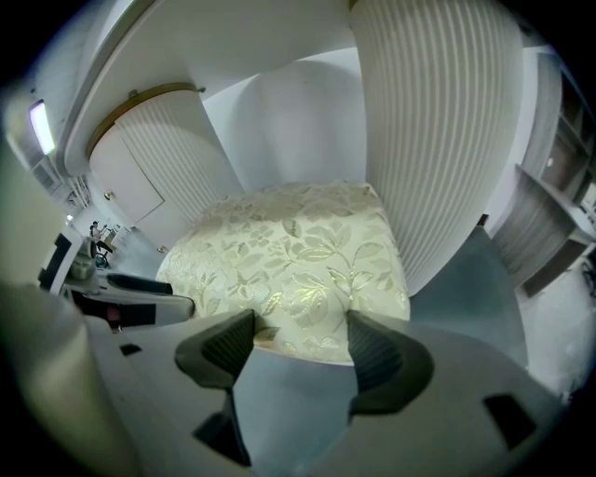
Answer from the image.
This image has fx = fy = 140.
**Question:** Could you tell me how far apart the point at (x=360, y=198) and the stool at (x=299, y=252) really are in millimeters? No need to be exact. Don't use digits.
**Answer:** Ninety-five millimetres.

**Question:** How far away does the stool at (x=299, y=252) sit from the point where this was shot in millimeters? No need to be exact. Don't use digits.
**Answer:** One hundred twenty-six millimetres.

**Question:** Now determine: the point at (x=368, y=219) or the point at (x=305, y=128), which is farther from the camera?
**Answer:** The point at (x=305, y=128).

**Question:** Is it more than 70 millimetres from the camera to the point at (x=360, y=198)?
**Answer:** Yes.

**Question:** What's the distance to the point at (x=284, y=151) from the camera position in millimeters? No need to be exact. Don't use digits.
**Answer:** Five hundred fifty-seven millimetres.

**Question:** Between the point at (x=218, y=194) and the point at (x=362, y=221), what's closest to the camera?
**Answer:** The point at (x=362, y=221).

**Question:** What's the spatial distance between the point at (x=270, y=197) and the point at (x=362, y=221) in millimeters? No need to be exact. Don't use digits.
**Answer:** One hundred twenty-six millimetres.

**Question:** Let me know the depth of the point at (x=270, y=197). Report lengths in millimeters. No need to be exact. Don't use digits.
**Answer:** One hundred ninety millimetres.

